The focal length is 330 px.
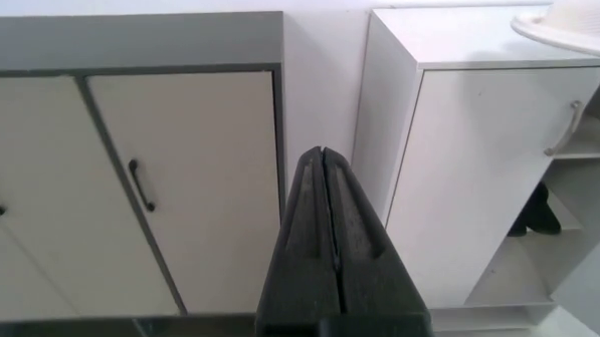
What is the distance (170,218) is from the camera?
0.545 metres

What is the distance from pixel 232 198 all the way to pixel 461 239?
16.69 inches

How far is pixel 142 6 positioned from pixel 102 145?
0.285 meters

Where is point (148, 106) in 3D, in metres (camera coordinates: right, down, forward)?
(-0.192, -0.078, 0.418)

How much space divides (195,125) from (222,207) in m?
0.152

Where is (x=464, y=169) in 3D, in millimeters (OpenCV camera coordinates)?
(247, 1, 508)

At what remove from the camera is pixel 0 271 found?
64.0 centimetres

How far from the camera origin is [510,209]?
573 millimetres

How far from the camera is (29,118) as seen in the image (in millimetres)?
428

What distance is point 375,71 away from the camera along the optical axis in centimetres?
58.0

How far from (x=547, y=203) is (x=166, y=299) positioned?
855 mm

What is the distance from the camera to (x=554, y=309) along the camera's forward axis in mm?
815

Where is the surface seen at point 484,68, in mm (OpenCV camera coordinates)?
(220, -120, 405)

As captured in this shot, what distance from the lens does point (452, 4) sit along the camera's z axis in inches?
24.13

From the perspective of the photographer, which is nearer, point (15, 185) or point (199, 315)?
point (15, 185)

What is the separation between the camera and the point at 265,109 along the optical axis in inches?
16.67

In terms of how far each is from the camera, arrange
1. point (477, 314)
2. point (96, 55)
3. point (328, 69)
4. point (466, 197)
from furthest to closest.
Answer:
point (477, 314) > point (328, 69) > point (466, 197) > point (96, 55)

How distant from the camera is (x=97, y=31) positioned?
1.654ft

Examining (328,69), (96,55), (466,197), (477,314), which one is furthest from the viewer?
(477,314)

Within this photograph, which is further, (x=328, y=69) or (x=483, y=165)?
(x=328, y=69)

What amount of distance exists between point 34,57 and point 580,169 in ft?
3.246

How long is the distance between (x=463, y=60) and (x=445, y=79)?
0.028 m

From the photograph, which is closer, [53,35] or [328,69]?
[53,35]
